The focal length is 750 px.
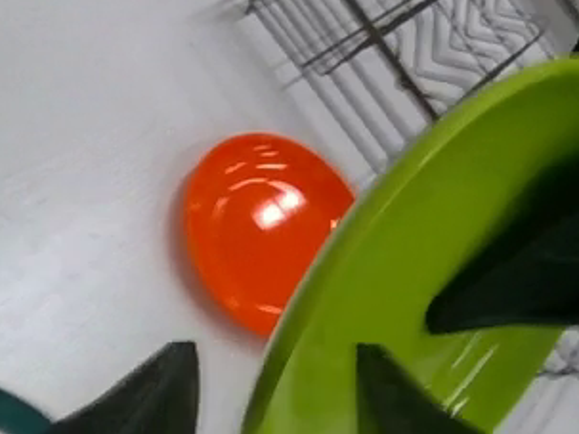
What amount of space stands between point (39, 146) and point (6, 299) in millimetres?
97

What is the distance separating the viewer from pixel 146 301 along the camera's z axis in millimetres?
445

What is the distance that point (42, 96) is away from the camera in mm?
461

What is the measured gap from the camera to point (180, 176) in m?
0.49

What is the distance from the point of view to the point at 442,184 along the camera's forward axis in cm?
17.1

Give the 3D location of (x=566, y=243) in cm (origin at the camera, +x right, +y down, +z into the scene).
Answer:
(7.6, 0.7, 20.3)

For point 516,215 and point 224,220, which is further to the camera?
point 224,220

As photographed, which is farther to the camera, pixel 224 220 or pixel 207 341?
pixel 224 220

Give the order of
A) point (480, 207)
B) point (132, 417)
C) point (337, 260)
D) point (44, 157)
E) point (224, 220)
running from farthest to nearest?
point (224, 220) > point (44, 157) > point (480, 207) > point (337, 260) > point (132, 417)

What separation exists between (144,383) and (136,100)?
40.2 centimetres

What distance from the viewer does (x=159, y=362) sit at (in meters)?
0.13

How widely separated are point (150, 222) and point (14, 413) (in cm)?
14.7

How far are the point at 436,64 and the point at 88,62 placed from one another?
0.34m

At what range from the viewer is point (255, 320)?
46.8cm

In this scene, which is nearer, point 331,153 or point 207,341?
point 207,341

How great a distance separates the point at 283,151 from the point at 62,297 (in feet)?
0.63

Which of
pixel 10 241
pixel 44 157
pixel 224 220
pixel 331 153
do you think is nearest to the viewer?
pixel 10 241

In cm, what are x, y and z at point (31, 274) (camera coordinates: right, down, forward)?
(-14.2, 3.2, 41.3)

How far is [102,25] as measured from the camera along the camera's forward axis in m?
0.51

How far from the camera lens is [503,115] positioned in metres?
0.16

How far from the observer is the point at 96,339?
0.42 m

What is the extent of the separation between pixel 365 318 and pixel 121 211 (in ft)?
1.01

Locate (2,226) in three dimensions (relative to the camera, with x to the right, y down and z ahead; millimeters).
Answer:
(-158, 6, 415)
